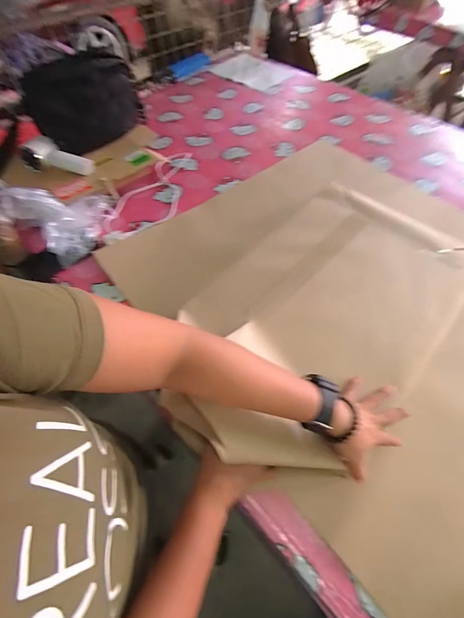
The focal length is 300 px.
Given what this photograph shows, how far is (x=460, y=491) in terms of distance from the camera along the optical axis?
443mm

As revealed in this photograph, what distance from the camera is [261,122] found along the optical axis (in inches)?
40.08

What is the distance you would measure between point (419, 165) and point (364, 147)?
16.3 centimetres

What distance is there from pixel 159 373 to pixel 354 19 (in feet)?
7.38

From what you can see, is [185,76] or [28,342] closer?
[28,342]

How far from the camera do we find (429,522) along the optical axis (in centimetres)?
42.6

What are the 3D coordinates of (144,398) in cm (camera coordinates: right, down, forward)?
(-37.2, 38.1, 129.0)

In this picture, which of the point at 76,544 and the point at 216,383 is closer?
the point at 76,544

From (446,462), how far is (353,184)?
2.159 ft

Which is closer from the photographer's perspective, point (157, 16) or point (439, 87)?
point (157, 16)

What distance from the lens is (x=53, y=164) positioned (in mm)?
721

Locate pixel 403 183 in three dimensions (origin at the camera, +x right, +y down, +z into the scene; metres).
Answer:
(0.471, -0.345, 0.831)

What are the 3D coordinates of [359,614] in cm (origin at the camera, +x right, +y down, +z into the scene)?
(15.5, 37.2, 36.8)

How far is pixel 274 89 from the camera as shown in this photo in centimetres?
115.1

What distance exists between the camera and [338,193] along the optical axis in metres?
0.74

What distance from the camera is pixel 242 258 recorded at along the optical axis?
640 mm

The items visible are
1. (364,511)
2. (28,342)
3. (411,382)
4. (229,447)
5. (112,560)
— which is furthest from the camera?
(411,382)

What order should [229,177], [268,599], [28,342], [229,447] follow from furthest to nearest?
1. [268,599]
2. [229,177]
3. [229,447]
4. [28,342]

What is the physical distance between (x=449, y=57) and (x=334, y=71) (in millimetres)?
617

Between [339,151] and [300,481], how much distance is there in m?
0.87

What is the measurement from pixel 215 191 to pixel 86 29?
745 mm

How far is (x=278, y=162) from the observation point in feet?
2.86

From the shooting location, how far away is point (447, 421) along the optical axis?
489mm
